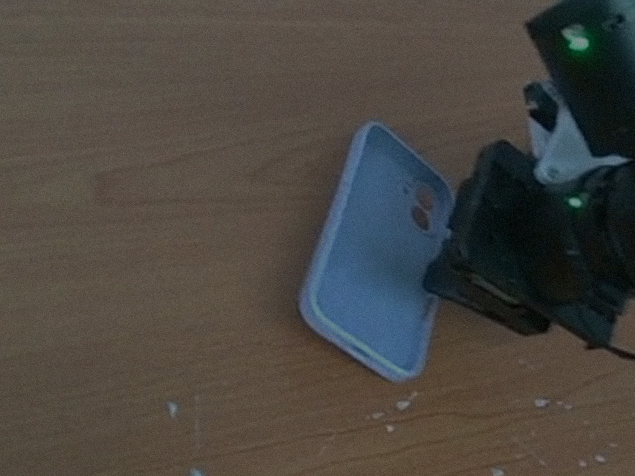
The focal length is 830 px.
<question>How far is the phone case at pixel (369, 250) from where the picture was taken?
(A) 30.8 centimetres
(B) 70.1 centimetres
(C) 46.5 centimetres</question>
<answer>(C)</answer>
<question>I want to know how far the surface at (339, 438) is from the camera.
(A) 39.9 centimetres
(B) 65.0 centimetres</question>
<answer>(A)</answer>
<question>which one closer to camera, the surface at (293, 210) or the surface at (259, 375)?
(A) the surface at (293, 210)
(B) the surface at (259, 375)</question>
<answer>(B)</answer>
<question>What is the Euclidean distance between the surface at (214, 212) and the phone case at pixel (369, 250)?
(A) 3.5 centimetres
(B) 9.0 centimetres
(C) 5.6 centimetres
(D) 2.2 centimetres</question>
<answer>(B)</answer>
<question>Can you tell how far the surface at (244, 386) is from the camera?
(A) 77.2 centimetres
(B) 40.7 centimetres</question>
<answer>(B)</answer>
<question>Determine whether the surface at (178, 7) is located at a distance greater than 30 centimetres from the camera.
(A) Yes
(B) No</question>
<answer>(A)</answer>
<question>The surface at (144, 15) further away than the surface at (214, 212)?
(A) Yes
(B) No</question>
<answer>(A)</answer>
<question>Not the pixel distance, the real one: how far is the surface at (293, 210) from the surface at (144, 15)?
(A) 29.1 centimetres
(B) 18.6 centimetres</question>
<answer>(B)</answer>
